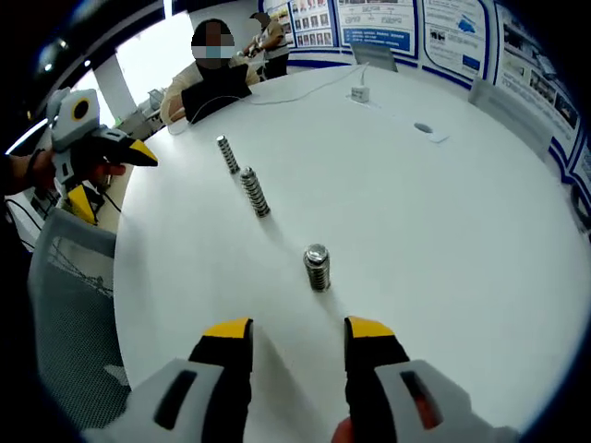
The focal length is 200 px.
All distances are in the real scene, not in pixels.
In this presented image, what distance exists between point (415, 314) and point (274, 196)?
18.9cm

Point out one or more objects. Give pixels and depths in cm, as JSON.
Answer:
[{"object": "seated person", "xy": [214, 75], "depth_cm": 38.5}]

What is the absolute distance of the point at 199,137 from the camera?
38.3cm

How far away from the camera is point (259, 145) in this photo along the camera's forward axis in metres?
0.298

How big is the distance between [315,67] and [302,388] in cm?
365.1

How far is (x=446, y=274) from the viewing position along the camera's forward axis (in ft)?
0.456

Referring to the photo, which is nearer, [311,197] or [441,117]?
[311,197]

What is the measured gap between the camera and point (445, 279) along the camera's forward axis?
13.7 centimetres

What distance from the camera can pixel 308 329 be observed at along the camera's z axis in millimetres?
136

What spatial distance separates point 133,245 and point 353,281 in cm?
30.5

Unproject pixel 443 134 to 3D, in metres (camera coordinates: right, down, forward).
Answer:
(0.286, -0.187, 0.272)

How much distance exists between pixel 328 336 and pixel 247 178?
0.484 feet

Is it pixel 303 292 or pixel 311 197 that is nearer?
pixel 303 292

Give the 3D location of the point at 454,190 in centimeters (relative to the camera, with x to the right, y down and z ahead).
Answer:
(20.4, -5.0, 19.2)

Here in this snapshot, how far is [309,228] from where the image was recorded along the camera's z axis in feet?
0.623

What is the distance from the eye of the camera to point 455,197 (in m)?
0.185

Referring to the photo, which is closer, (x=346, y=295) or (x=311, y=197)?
(x=346, y=295)

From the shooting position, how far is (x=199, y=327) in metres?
0.144
